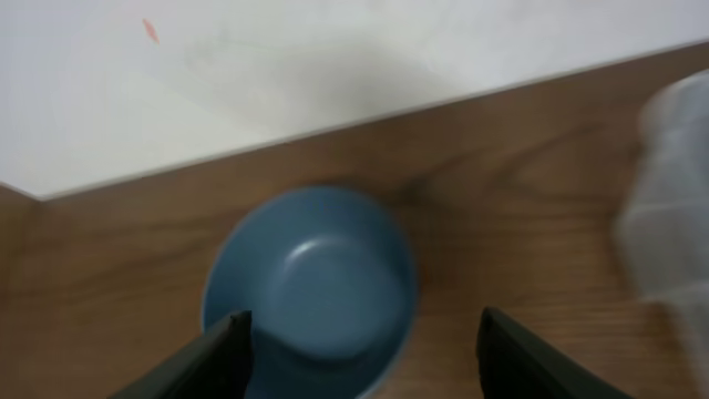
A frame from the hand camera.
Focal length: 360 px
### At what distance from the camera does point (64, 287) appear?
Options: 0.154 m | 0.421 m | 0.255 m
0.421 m

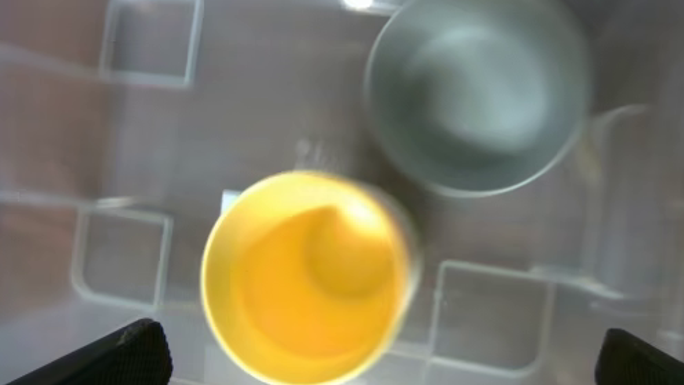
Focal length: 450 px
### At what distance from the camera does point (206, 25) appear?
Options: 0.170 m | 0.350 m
0.350 m

